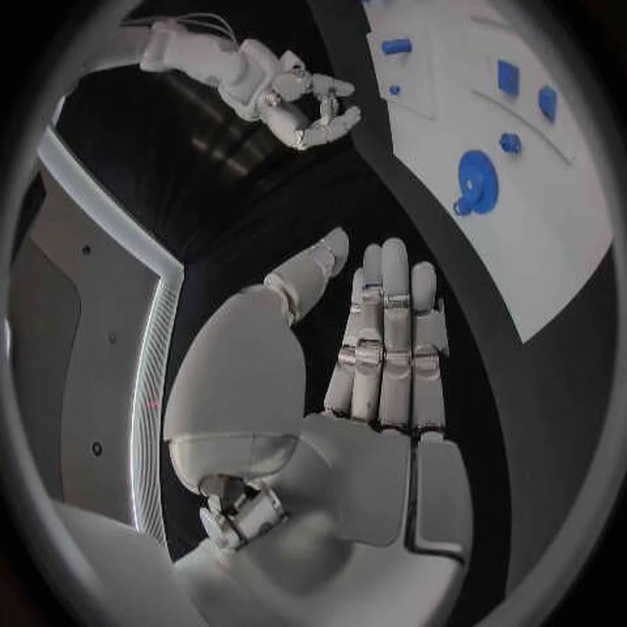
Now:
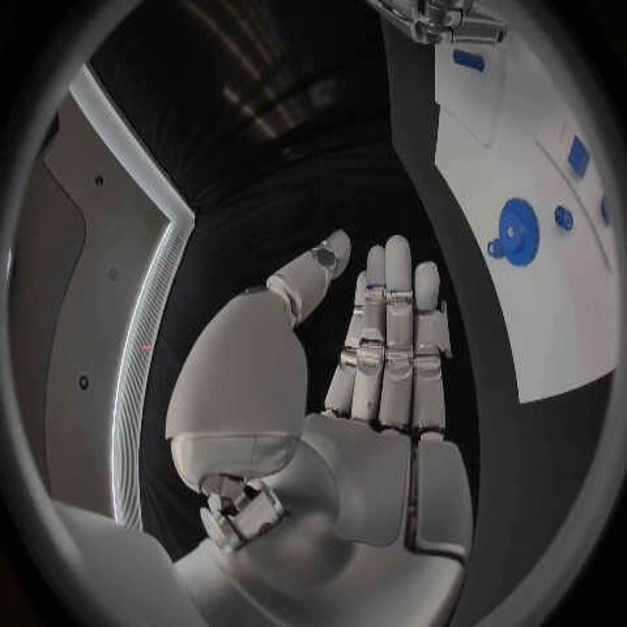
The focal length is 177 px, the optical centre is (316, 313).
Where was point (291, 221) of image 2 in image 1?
[276, 249]
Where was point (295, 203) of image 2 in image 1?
[277, 231]
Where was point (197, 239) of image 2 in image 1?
[189, 289]
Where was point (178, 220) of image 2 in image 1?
[168, 274]
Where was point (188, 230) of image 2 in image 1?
[179, 282]
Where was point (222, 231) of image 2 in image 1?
[212, 276]
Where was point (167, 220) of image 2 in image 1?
[158, 276]
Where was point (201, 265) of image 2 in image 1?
[197, 313]
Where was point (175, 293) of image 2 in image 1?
[175, 346]
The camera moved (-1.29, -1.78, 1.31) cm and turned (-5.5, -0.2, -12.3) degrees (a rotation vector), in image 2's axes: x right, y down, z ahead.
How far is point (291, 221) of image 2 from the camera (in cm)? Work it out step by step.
In image 1: (276, 249)
Lens distortion: too large to triangulate
Depth by eye ≈ 97.6 cm
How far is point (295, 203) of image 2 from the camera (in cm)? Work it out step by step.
In image 1: (277, 231)
Lens distortion: too large to triangulate
Depth by eye ≈ 101.4 cm
